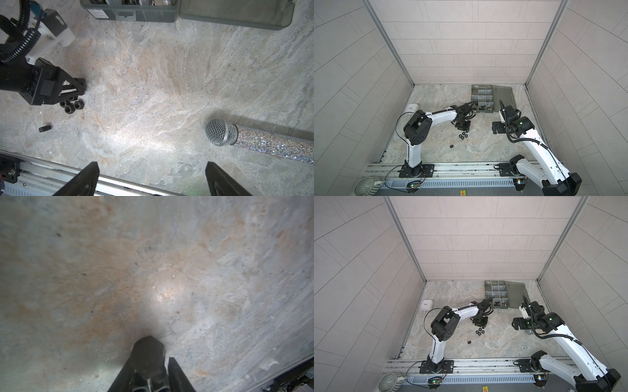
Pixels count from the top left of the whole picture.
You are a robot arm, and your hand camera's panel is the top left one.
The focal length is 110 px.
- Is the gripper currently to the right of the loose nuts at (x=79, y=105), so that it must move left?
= yep
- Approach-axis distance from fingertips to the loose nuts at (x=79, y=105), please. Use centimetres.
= 20.1
